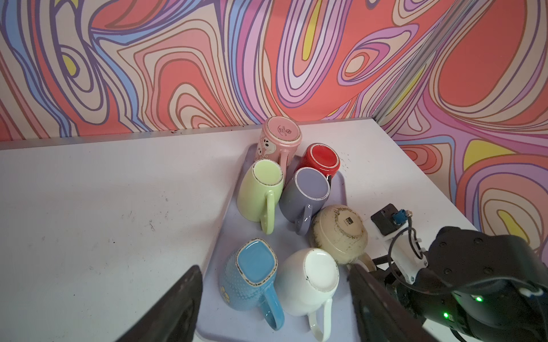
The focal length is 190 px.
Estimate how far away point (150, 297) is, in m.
0.276
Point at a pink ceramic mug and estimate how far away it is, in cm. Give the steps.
Position in the image: (280, 139)
Endpoints: (260, 135), (295, 151)
Apparent size = sqrt((295 - 260)^2 + (151 - 135)^2) = 38 px
Physical size ≈ 7.7 cm
Distance = focal length * physical size / apparent size = 190 * 7.7 / 38 = 38.5 cm
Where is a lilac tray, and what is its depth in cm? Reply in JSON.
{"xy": [225, 324], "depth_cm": 28.0}
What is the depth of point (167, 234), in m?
0.331
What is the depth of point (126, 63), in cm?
36.4
